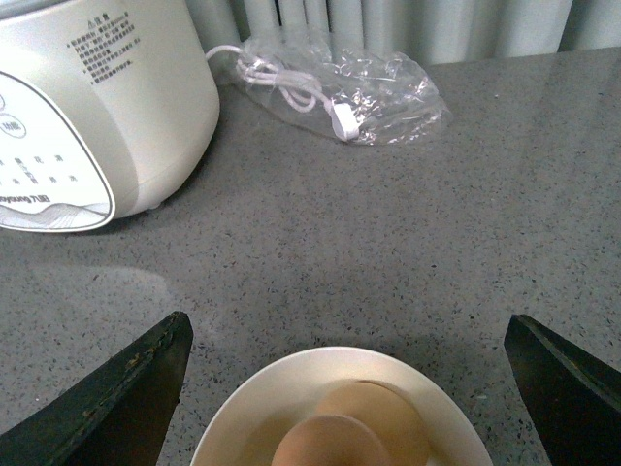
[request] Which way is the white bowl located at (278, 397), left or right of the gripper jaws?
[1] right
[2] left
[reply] 2
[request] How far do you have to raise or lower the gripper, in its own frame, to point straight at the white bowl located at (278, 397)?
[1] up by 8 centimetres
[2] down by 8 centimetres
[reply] 2
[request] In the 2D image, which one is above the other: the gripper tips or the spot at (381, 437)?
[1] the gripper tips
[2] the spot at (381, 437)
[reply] 1
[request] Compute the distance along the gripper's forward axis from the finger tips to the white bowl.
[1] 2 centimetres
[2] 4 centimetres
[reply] 2
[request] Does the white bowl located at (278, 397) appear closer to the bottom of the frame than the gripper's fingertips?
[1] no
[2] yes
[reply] 2
